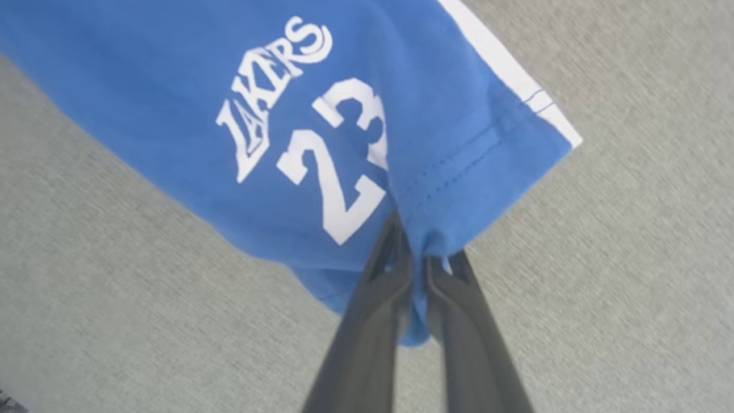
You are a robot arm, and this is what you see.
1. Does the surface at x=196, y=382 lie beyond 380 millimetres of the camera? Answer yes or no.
No.
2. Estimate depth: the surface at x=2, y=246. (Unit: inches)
Maybe 7.6 inches.
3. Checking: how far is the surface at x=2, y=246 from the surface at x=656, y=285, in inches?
Roughly 12.0 inches in a straight line.
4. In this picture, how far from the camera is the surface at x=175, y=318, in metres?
I'd estimate 0.190 metres.
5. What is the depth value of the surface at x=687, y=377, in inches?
Somewhere near 7.2 inches.
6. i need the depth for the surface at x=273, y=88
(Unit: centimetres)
Estimated at 15.2 centimetres.
